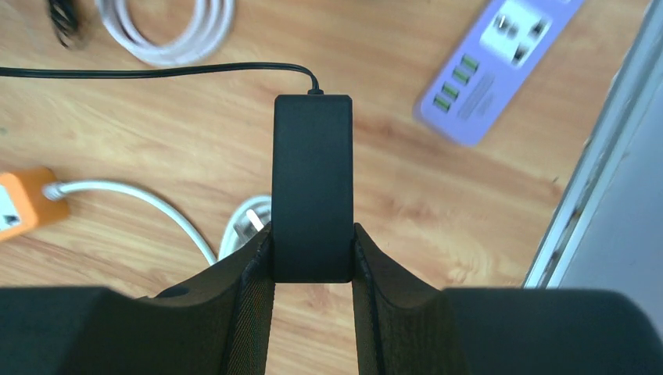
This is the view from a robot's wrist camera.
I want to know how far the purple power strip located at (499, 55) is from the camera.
22.2 cm
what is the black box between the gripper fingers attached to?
a thin black cable is attached to the end of it.
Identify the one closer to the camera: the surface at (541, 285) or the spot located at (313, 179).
the spot located at (313, 179)
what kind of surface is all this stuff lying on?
a light brown wood-look surface
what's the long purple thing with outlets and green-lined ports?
a power strip
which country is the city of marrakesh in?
marrakesh is in morocco.
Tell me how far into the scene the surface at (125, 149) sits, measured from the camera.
28.3 cm
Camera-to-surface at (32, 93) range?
28.2 cm
